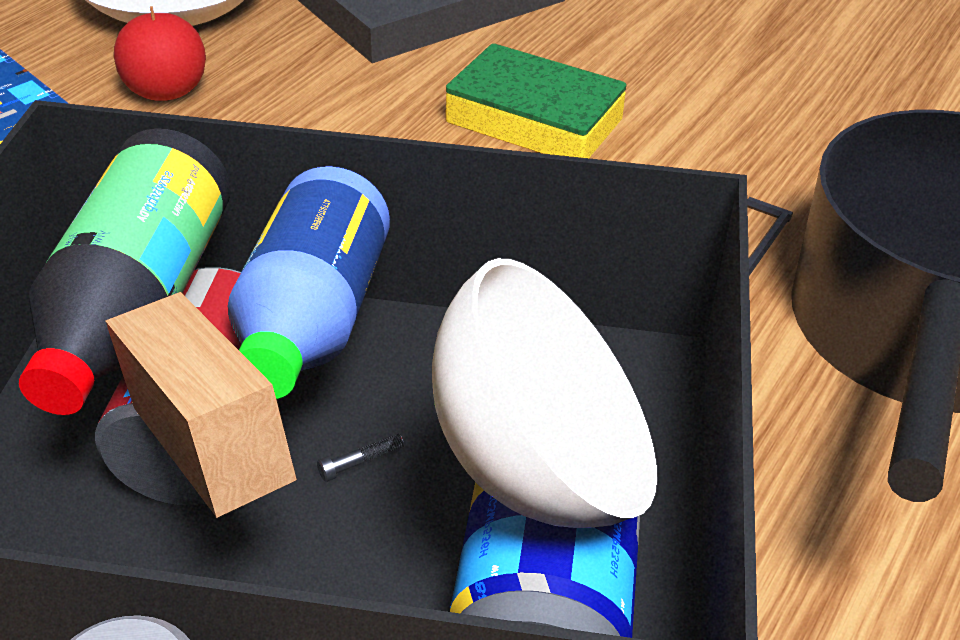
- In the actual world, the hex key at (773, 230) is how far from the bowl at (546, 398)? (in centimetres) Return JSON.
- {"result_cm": 30.7}
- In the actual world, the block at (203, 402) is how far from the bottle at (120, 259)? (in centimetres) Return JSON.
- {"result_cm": 13.0}
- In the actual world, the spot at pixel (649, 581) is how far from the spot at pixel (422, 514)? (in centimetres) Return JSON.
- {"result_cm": 11.9}
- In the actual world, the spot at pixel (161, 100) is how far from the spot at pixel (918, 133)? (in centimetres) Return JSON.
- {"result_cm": 53.2}
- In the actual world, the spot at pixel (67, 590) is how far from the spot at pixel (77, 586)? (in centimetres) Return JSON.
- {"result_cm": 0.6}
